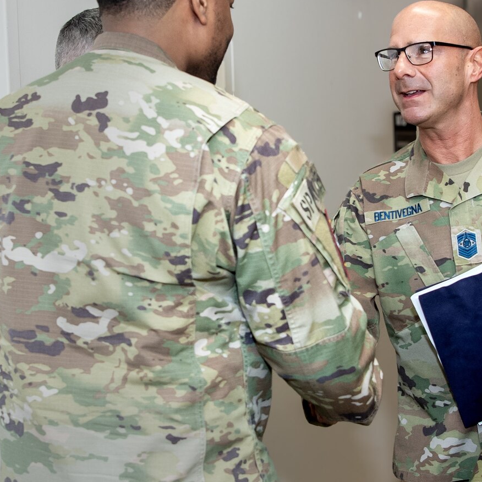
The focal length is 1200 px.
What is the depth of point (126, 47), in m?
1.670
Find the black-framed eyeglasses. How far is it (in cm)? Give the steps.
Position in the image: (412, 54)
Edges: (376, 58), (474, 47)
Span in the image = √((474 − 376)² + (58 − 47)²) = 99 px
Actual span ≈ 18.0 cm
Depth = focal length × actual span / span in the image = 1200 × 18.0 / 99 = 218.2 cm
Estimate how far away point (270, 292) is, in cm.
159.9
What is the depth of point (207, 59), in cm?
171.9
